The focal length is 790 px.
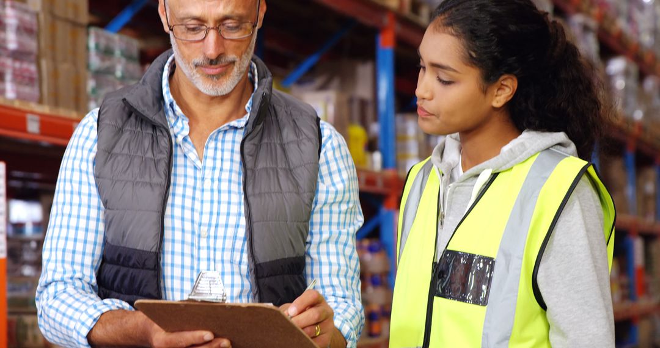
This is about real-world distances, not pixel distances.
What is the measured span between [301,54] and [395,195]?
1.54m

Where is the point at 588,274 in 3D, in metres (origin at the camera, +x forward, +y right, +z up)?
(1.58, 0.51, -0.20)

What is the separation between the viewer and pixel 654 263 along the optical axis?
8828 millimetres

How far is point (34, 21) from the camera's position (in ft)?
8.66

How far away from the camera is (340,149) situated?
6.29ft

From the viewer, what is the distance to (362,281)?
173 inches

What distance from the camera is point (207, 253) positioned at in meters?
1.75

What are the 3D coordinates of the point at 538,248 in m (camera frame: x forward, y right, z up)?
(1.60, 0.42, -0.15)

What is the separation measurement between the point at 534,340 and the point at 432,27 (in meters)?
0.74

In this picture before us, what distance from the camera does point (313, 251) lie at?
6.11 ft

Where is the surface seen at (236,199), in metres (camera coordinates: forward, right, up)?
(1.80, -0.21, -0.06)

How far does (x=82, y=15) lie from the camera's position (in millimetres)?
2844

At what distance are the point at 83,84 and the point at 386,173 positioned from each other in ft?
6.45

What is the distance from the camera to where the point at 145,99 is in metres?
1.80

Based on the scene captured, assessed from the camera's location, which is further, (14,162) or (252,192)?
(14,162)

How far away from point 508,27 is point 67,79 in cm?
164

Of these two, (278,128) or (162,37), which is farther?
(162,37)

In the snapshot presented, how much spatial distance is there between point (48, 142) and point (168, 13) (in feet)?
3.02

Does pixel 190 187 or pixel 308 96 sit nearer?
pixel 190 187

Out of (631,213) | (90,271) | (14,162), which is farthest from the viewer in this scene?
(631,213)

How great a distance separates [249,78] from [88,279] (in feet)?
2.07

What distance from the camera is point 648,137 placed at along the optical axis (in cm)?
819

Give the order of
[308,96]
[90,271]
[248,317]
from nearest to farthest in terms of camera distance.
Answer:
[248,317], [90,271], [308,96]
